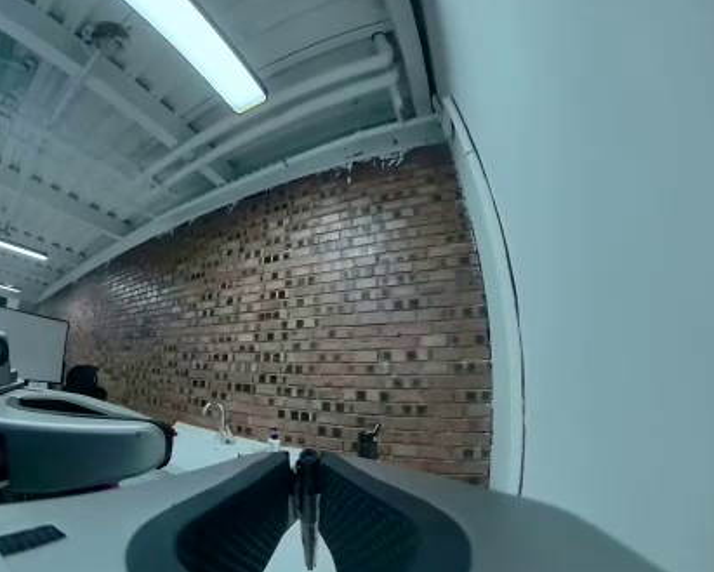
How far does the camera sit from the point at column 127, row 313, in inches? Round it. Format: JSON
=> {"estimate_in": 75}
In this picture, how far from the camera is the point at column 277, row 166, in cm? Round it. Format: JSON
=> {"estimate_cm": 160}
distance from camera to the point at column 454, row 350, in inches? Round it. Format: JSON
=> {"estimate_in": 44}
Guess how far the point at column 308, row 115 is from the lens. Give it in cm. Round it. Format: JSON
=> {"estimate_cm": 174}
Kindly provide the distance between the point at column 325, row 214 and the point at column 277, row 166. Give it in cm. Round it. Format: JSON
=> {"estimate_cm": 49}
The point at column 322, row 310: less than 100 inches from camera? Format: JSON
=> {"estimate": true}
